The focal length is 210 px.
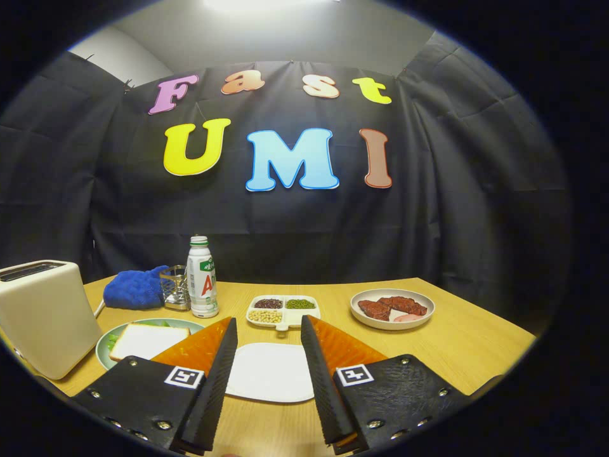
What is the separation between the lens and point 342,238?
773 millimetres

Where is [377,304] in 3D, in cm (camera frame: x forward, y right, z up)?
(43.1, 17.4, -19.5)

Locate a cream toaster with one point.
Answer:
[40, 314]

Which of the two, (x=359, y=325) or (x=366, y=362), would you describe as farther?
(x=359, y=325)

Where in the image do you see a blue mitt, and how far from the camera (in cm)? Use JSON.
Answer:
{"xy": [135, 289], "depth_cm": 35.7}

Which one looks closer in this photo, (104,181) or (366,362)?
(366,362)

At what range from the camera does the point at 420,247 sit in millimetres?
784

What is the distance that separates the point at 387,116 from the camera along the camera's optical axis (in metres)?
0.79

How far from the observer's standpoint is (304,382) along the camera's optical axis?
20.4 centimetres

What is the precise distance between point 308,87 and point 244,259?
938mm

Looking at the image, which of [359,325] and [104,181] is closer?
[359,325]

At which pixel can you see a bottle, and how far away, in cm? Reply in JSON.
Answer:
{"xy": [202, 276], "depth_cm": 37.8}

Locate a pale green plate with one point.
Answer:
[101, 351]

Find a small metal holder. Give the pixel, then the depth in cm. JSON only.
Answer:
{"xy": [174, 287], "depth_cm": 40.6}

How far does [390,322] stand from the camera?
32.8cm

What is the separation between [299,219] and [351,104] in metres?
0.67

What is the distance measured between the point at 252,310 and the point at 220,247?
1.305ft

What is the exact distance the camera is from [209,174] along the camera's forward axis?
2.419 feet

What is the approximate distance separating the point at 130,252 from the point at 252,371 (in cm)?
87.9

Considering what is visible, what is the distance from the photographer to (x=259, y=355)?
0.26 meters

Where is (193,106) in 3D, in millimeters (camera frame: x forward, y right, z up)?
(743, -505, 707)

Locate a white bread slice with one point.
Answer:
(148, 339)

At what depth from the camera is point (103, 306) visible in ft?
0.97
